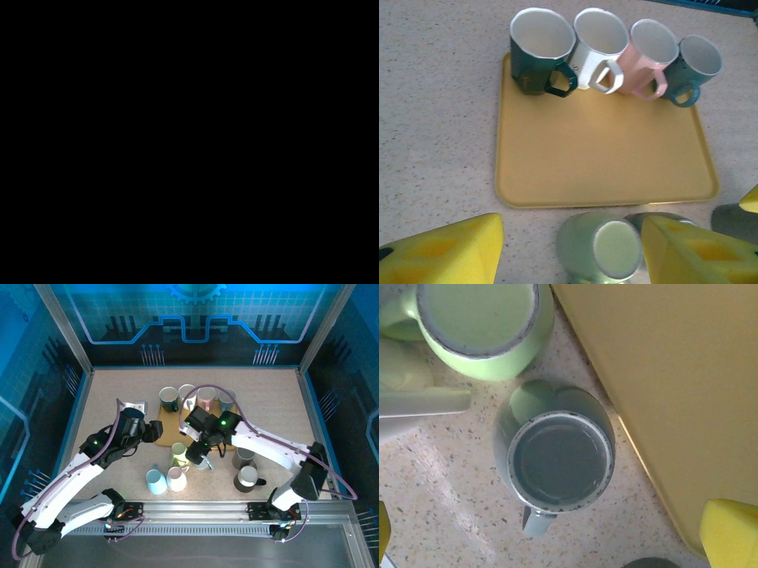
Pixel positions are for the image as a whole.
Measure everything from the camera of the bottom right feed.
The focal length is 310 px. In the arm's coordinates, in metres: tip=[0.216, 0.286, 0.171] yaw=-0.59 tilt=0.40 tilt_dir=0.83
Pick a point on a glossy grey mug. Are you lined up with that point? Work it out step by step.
Glossy grey mug: at (560, 460)
Spot straight below the gripper: (534, 462)
Error right in the picture ≈ 0.012 m
Error up in the picture ≈ 0.001 m
Picture right, in the arm's axes = (cos(yaw), sin(yaw)) = (cos(-0.59), sin(-0.59)) = (0.831, -0.556)
Picture up, in the arm's axes = (-sin(yaw), cos(yaw)) = (0.556, 0.831)
Move = error right × picture right + error up × picture up = 0.012 × (0.831, -0.556) + 0.001 × (0.556, 0.831) = (0.011, -0.006) m
Goal = tip + move = (0.216, 0.286) + (0.011, -0.006) = (0.227, 0.280) m
Distance to move = √(0.011² + (-0.006)²) = 0.013 m
Lined up (within 0.02 m)? 0.013 < 0.02, so yes
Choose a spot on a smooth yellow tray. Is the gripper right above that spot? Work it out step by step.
Smooth yellow tray: at (682, 324)
Spot straight below the gripper: (534, 462)
Error right in the picture ≈ 0.122 m
Error up in the picture ≈ 0.083 m
Picture right, in the arm's axes = (cos(yaw), sin(yaw)) = (cos(-0.59), sin(-0.59)) = (0.831, -0.556)
Picture up, in the arm's axes = (-sin(yaw), cos(yaw)) = (0.556, 0.831)
Move = error right × picture right + error up × picture up = 0.122 × (0.831, -0.556) + 0.083 × (0.556, 0.831) = (0.148, 0.001) m
Goal = tip + move = (0.216, 0.286) + (0.148, 0.001) = (0.364, 0.287) m
Distance to move = √(0.148² + 0.001²) = 0.148 m
Lined up (within 0.02 m)? 0.148 ≥ 0.02, so no
